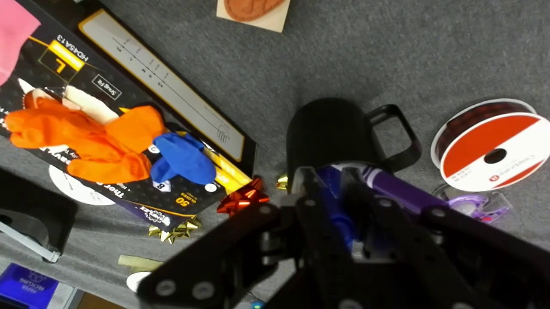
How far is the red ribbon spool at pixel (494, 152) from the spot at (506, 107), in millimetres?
It's about 44 mm.
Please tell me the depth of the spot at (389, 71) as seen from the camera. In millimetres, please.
The spot at (389, 71) sits about 288 mm away.
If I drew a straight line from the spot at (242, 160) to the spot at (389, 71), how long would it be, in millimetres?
About 160 mm.
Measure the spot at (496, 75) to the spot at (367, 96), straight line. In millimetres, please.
Straight line: 115 mm.
